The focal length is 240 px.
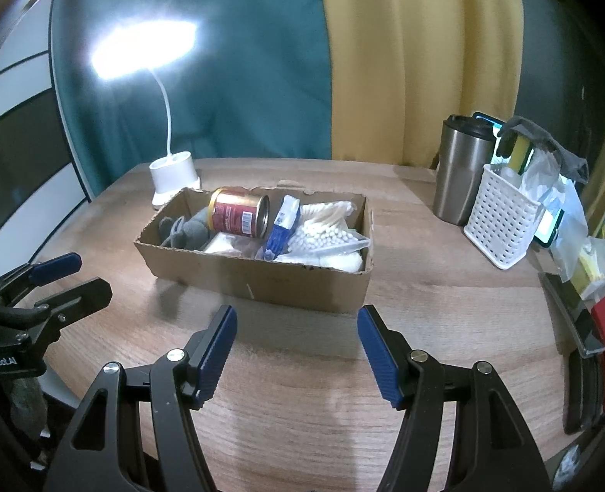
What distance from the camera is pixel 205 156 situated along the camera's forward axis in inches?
22.42

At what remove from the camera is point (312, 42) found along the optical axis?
33.1 cm

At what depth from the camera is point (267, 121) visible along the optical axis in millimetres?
478

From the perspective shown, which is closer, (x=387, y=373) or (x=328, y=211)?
(x=387, y=373)

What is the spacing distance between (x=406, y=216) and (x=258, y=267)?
26.2 cm

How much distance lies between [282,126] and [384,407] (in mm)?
529

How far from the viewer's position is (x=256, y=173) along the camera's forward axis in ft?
1.572

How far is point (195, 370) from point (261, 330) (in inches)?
6.28

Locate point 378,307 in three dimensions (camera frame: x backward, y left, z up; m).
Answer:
(-0.235, -0.080, -0.064)

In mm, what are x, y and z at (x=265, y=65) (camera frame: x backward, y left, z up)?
(-377, 73, 366)

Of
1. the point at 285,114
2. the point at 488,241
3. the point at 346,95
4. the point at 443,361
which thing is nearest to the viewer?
the point at 443,361

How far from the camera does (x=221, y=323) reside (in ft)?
0.317

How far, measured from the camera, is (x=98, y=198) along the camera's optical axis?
18.30 inches

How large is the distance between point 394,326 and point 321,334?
75mm

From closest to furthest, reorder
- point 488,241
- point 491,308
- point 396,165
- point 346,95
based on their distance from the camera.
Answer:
point 491,308 → point 488,241 → point 346,95 → point 396,165

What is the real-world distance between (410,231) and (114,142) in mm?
808

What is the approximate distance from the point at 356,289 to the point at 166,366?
161mm

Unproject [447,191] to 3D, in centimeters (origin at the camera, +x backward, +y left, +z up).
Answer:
(-31.0, -22.3, 8.4)

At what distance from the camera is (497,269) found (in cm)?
25.1

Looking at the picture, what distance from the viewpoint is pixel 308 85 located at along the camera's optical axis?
0.404 meters

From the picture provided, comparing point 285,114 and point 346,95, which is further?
point 285,114

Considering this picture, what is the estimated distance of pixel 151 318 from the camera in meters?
0.227

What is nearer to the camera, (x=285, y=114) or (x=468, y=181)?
(x=468, y=181)
